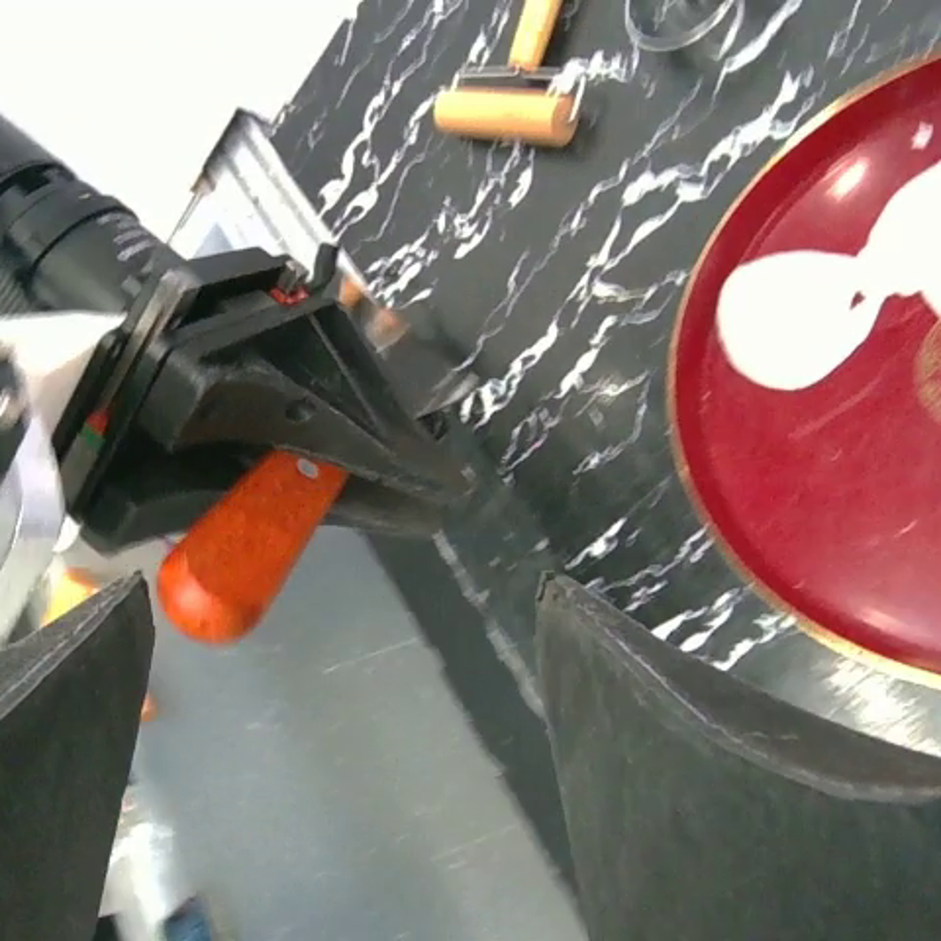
Question: Is the wooden handle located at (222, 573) less broad than 40 millimeters? Answer yes or no.
Answer: Yes.

Question: To place the wooden handle at the red plate located at (932, 471), which direction across the image would it travel, left or right?
Answer: Right.

Question: When the wooden handle is the comparison point, does the red plate located at (932, 471) sit closer to the camera or farther from it?
Answer: Farther.

